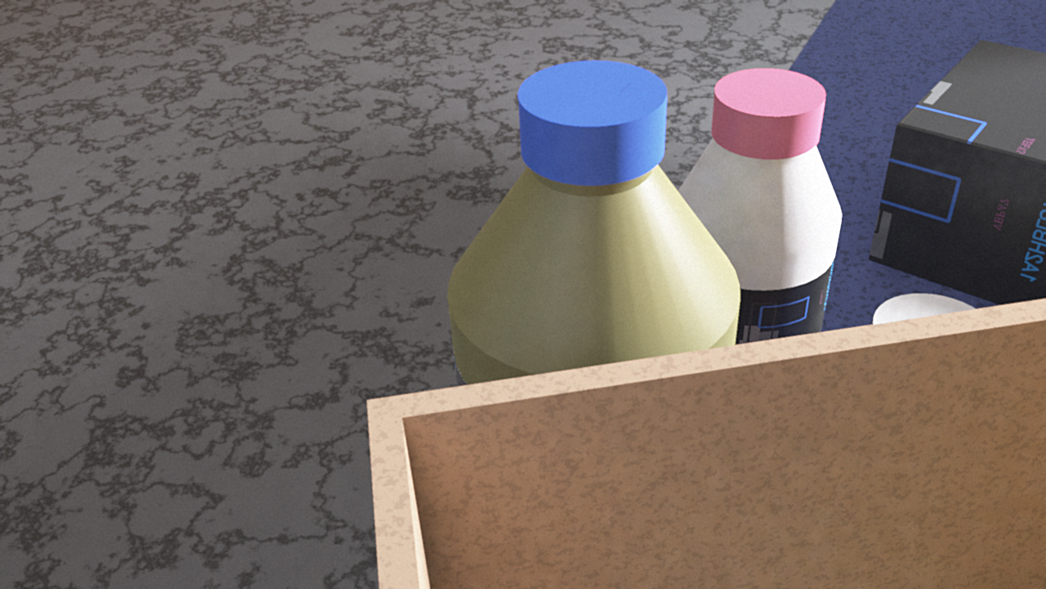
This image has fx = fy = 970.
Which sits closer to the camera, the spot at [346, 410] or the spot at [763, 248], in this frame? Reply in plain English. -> the spot at [763, 248]
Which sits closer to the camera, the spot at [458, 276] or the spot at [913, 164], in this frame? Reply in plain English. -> the spot at [458, 276]
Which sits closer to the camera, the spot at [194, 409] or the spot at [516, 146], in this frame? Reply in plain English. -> the spot at [194, 409]
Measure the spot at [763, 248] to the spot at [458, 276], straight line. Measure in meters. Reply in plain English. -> 0.10 metres
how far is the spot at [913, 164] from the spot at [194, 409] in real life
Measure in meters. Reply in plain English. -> About 1.15 metres apart.
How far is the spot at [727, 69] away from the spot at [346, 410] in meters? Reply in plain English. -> It's about 1.24 metres.
